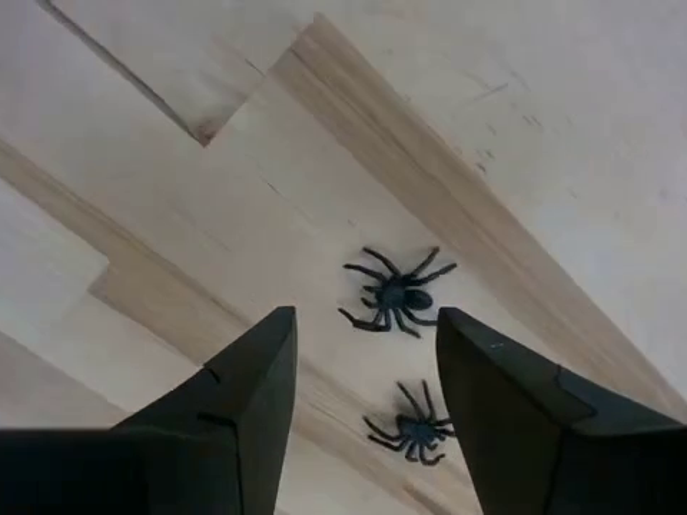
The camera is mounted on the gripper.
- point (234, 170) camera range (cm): 12
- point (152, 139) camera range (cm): 12
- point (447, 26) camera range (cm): 11
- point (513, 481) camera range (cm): 7
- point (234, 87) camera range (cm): 11
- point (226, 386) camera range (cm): 7
